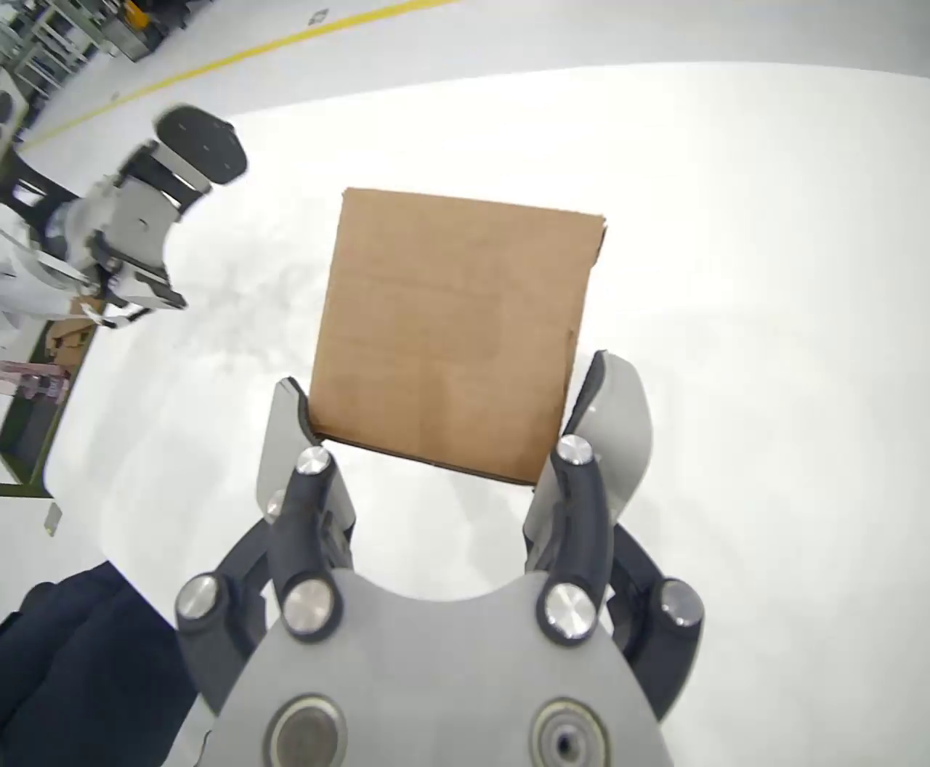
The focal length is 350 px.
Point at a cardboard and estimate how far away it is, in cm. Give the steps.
Pixel: (453, 307)
Endpoints: (429, 461), (476, 201)
Apparent size = sqrt((476 - 429)**2 + (461 - 201)**2) = 264 px
Actual size ~ 7.4 cm
Depth = focal length * actual size / apparent size = 350 * 7.4 / 264 = 9.8 cm
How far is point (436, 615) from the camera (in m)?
0.057
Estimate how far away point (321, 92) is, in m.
1.483
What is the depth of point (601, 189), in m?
0.260
